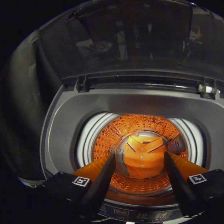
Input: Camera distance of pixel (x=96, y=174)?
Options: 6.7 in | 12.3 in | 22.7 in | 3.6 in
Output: 3.6 in
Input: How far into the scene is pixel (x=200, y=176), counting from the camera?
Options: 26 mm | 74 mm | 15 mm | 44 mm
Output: 44 mm
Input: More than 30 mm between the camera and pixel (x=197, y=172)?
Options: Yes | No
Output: Yes
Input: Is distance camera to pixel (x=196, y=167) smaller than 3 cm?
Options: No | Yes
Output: No
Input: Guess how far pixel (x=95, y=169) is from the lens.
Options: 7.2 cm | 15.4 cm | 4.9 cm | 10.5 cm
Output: 10.5 cm
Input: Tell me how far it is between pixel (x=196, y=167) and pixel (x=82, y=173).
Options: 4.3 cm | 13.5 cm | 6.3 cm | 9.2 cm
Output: 13.5 cm
